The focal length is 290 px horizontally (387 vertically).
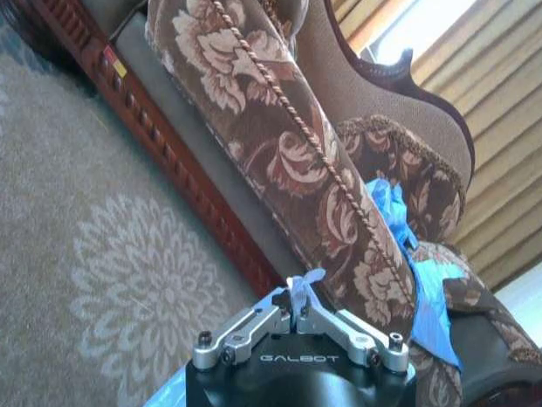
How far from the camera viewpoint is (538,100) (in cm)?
219.6

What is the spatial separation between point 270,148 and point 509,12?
7.729 ft

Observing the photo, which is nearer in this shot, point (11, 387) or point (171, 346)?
point (11, 387)

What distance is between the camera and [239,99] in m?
0.611

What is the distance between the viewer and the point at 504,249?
2.755 m

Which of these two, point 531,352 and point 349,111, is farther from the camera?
point 349,111

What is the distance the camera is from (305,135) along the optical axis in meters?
0.655

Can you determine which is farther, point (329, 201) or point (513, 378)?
point (513, 378)

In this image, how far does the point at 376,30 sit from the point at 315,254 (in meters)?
1.717

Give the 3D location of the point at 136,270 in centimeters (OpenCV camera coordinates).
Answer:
(-30.1, 11.2, 63.8)

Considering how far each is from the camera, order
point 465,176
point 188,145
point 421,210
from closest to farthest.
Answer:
point 188,145, point 421,210, point 465,176

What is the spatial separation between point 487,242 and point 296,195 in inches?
117.08

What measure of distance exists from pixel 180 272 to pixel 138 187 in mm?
203

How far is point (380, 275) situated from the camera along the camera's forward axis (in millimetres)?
768

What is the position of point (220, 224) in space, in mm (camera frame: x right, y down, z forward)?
(-139, 44, 786)

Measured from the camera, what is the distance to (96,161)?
26.90 inches

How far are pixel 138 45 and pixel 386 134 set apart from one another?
107.2 cm

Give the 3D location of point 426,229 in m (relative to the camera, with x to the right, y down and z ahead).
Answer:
(0.814, 0.101, 1.468)

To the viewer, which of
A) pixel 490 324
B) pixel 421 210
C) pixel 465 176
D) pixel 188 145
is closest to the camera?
pixel 188 145

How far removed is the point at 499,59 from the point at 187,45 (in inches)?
97.86

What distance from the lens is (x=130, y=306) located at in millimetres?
582

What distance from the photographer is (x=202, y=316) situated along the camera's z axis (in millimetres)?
746

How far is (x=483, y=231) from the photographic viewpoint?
2.702m
